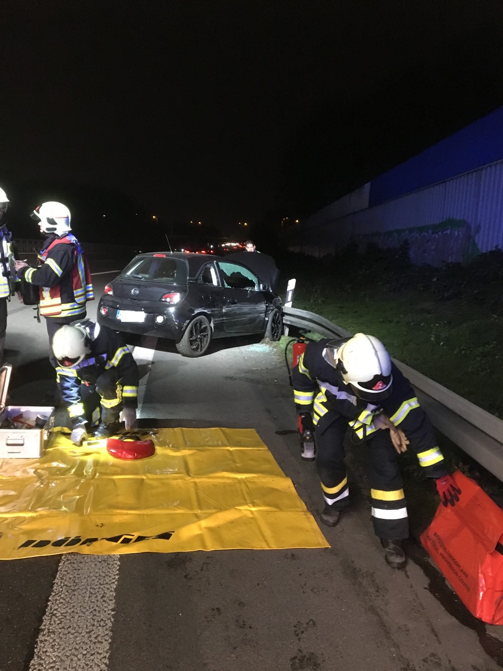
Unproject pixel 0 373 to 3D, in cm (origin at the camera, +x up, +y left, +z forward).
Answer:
(-33, 218, 426)

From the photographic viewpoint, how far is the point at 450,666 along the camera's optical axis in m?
2.27

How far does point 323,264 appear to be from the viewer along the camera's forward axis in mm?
23094

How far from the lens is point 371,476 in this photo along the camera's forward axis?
10.5 feet

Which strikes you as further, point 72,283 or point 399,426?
point 72,283

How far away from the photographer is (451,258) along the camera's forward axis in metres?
11.9

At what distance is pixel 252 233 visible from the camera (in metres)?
70.5

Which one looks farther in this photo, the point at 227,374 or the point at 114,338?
the point at 227,374

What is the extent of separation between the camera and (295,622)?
2.48 metres

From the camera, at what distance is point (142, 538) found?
10.1ft

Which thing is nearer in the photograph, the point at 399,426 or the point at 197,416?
the point at 399,426

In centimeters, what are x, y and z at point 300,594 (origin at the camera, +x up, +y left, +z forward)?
(-141, -27, 268)

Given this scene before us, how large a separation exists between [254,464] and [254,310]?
5130 millimetres

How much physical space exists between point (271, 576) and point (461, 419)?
1.81 metres

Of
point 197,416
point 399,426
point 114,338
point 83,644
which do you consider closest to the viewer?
point 83,644

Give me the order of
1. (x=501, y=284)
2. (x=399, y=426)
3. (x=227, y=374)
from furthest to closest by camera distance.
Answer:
(x=501, y=284)
(x=227, y=374)
(x=399, y=426)

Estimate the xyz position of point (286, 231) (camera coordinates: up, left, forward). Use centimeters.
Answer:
(933, -319, 4422)

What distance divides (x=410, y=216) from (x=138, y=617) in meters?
14.2

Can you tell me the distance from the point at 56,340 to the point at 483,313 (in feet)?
23.0

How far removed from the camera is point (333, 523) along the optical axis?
3.37 metres

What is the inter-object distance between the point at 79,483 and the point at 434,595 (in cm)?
250

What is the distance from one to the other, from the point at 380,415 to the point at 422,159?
13.5 metres

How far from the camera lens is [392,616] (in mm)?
2562
